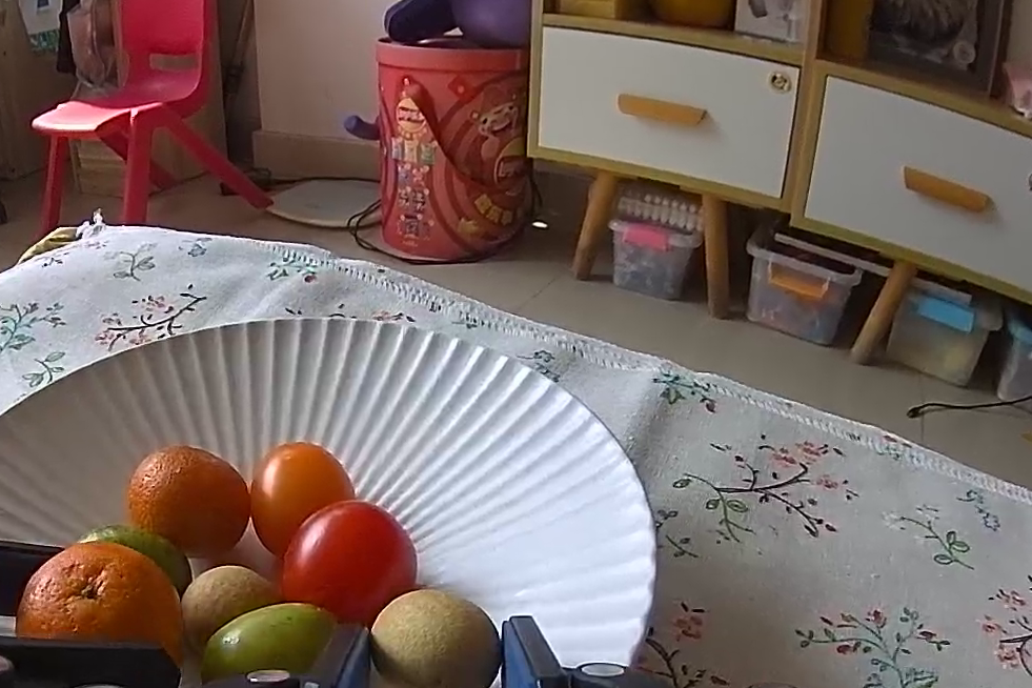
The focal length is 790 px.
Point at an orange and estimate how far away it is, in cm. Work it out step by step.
Pixel: (186, 496)
Edges: (135, 468), (245, 529)
Size in the image = √((245 - 135)² + (529 - 468)²) = 126 px
Actual size ≈ 3.7 cm
Depth = focal length × actual size / size in the image = 790 × 3.7 / 126 = 23.2 cm
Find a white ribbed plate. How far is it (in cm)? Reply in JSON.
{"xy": [525, 514], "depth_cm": 21.9}
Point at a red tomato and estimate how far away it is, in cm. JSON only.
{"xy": [349, 558], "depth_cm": 19.2}
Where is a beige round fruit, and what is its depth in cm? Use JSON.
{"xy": [431, 643], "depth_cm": 13.3}
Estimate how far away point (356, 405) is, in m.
0.265
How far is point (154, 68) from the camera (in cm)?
133.1
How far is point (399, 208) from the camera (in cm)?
122.7
